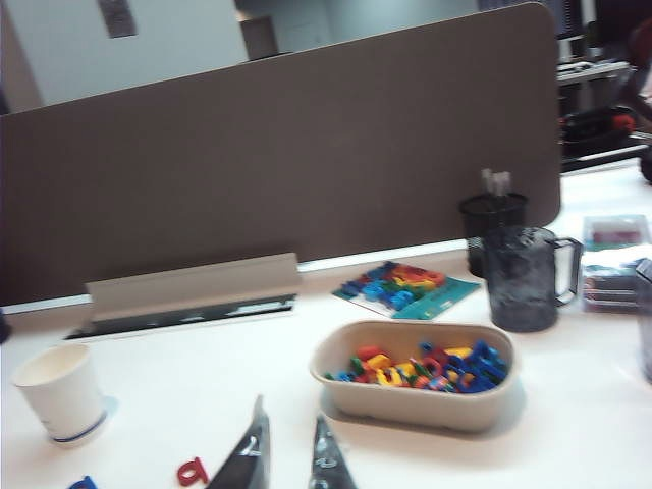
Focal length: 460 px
[request] If you were aiming the camera, would you swing it left or right to put the paper cup dead centre?
[reply] Left
[request] Would shifting the gripper to the left, as the camera sees it, shrink its sideways misalignment with the paper cup?
[reply] Yes
